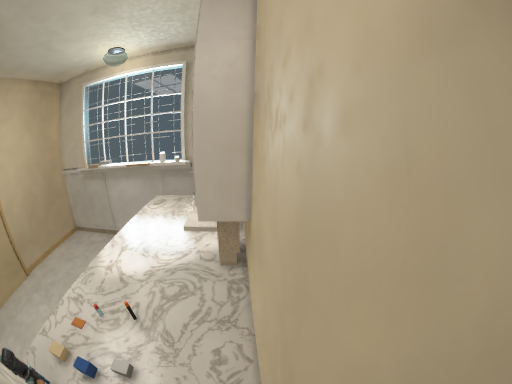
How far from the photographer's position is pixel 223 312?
2.703ft

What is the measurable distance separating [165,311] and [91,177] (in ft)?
10.186

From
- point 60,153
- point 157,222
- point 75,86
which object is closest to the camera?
point 157,222

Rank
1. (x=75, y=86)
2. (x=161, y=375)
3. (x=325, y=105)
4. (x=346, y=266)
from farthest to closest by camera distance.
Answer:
(x=75, y=86), (x=161, y=375), (x=325, y=105), (x=346, y=266)

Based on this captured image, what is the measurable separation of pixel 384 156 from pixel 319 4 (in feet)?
0.462

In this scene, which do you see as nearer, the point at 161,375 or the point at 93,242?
the point at 161,375

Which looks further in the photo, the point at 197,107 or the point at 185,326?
the point at 185,326

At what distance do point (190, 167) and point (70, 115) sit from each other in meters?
2.635

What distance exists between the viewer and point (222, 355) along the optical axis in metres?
0.591

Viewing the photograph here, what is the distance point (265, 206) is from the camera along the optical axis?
42.1 centimetres

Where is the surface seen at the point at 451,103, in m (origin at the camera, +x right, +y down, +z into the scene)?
(0.059, -0.027, 0.032)

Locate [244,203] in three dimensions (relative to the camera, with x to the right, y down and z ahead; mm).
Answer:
(-47, 47, 792)

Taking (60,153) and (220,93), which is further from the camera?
(60,153)

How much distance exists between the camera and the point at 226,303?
88.3 cm

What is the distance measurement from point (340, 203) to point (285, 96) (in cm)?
17.9

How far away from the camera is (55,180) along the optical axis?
217.8 cm

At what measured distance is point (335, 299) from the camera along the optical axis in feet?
0.350

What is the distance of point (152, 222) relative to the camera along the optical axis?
1.674 m

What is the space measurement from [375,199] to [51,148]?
14.063 feet

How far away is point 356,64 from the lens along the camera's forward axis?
7.9 centimetres

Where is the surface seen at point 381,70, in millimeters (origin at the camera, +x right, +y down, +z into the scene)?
(56, -54, 62)

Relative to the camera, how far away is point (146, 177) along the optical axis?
266.0cm

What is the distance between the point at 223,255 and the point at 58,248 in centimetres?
358.9
